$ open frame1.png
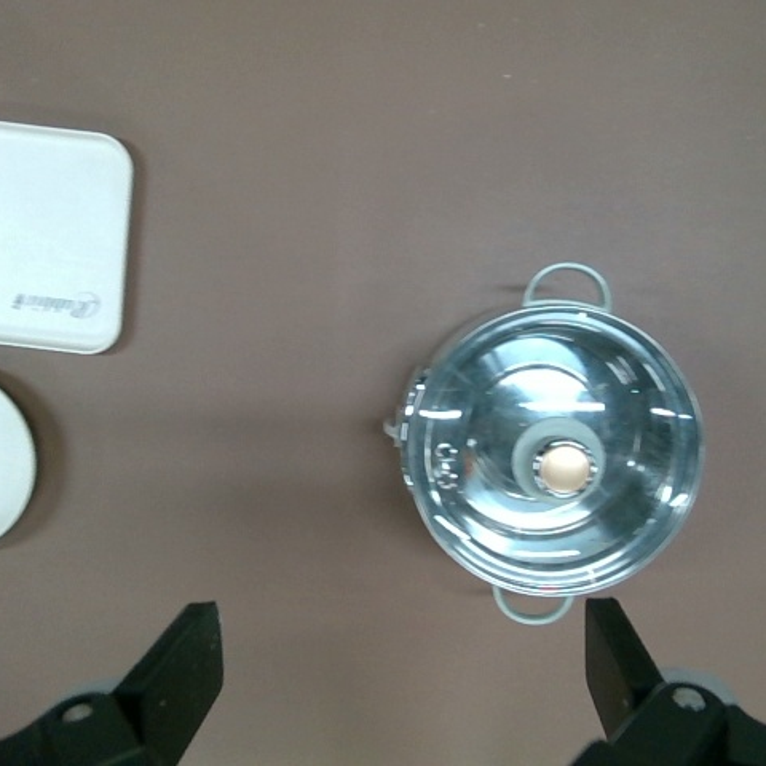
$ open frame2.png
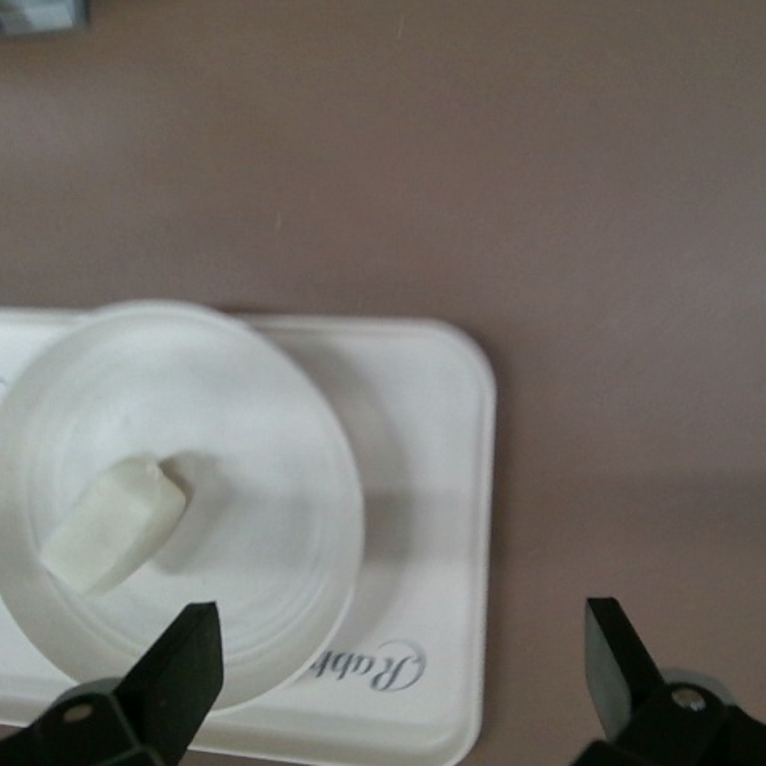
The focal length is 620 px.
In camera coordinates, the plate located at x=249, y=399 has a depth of 12.0 inches.
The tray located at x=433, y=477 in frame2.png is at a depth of 11.6 inches.
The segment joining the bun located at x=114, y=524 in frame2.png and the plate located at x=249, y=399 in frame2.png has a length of 3.2 inches.
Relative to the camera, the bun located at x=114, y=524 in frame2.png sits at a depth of 10.8 inches.
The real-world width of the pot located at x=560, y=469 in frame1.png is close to 9.6 inches.
